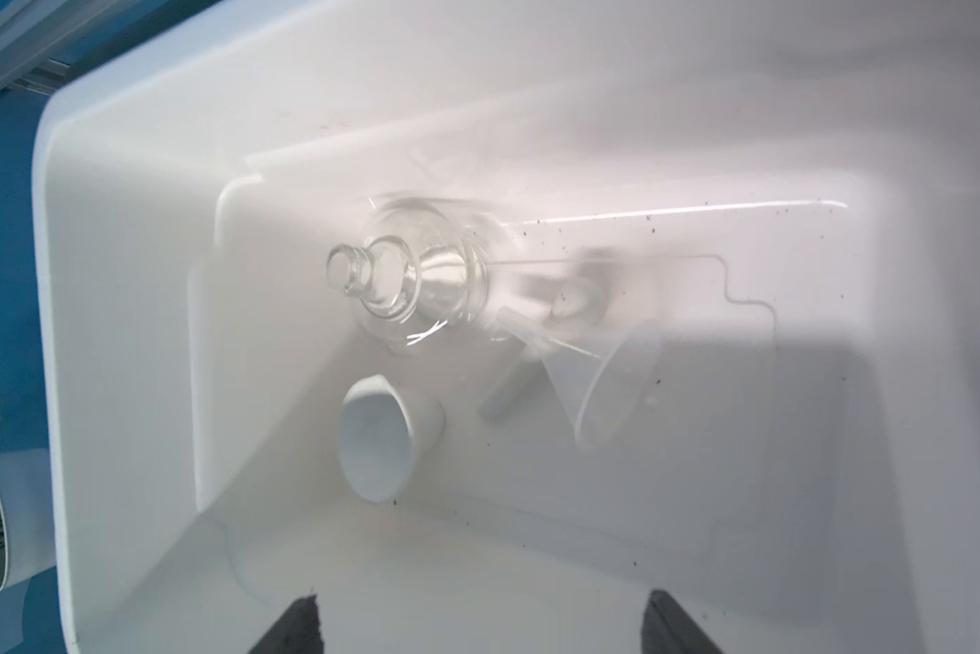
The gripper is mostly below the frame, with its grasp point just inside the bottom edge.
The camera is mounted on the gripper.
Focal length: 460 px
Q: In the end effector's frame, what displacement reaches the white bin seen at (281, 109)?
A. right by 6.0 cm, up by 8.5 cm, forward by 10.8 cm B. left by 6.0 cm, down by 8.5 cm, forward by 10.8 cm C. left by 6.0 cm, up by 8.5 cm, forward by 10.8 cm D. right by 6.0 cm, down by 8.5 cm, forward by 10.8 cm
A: C. left by 6.0 cm, up by 8.5 cm, forward by 10.8 cm
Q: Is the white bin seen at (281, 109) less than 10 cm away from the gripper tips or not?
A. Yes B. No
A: B. No
